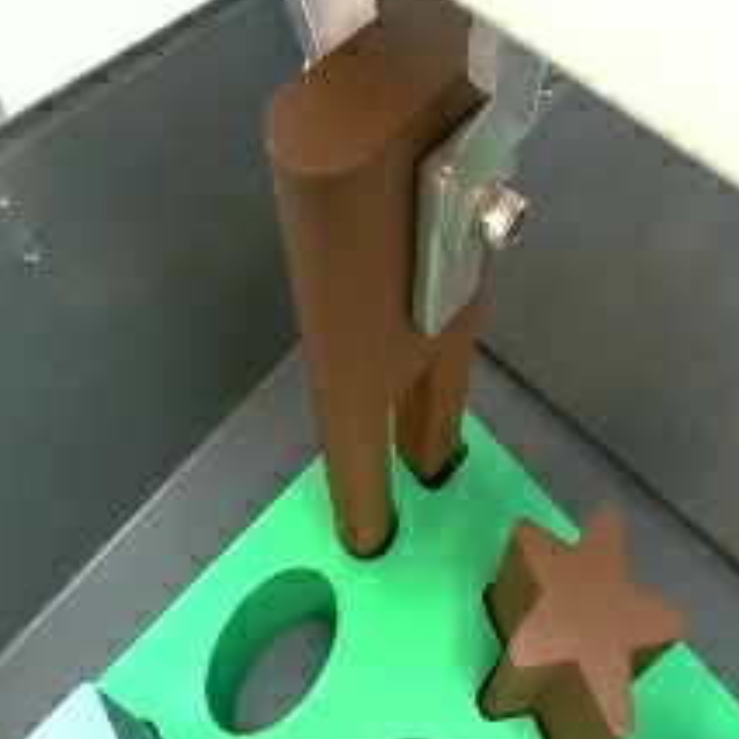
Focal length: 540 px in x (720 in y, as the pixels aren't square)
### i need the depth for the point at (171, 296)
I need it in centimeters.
27.2 cm, roughly.

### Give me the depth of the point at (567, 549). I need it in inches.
About 6.8 in from the camera.

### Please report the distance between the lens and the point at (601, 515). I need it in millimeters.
178 mm or so.

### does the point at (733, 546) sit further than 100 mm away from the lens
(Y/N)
Y.

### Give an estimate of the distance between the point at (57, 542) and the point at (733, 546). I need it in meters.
Roughly 0.332 m in a straight line.

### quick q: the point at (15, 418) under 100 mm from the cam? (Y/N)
N.

